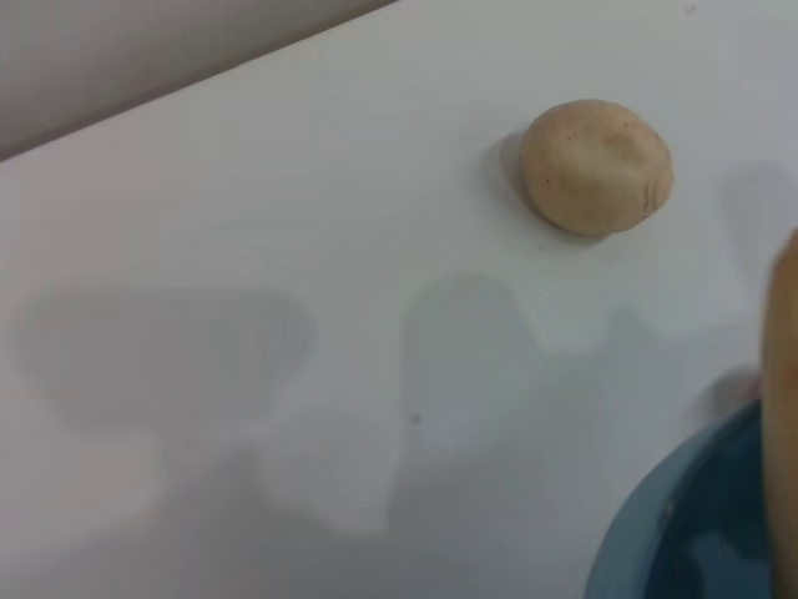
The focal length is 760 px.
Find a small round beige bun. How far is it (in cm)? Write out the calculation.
Location: (596, 165)
Edge pixels: (526, 184), (668, 148)
Apparent size = √((668 - 526)² + (184 - 148)²) = 146 px
Real size ≈ 5.9 cm
Distance from the camera = focal length × real size / apparent size = 760 × 5.9 / 146 = 30.7 cm
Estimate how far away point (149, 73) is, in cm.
34.9
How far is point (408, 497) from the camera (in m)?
0.275
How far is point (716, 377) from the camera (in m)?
0.322
